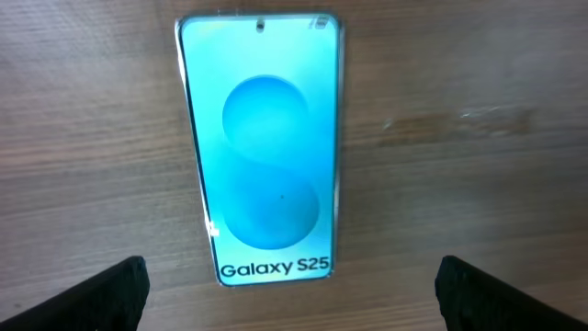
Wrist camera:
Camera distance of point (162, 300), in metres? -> 0.182 metres
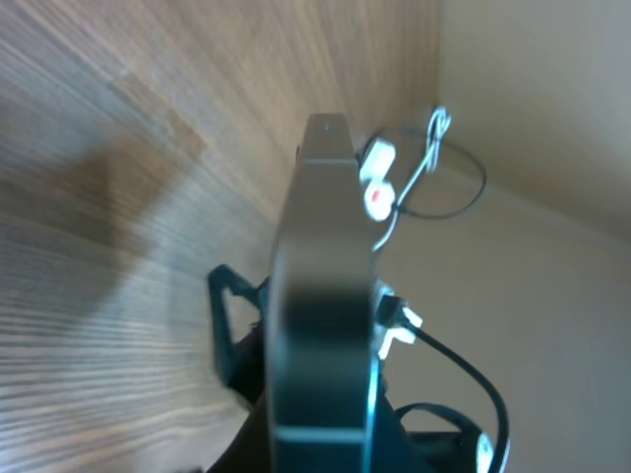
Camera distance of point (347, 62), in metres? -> 0.421 metres
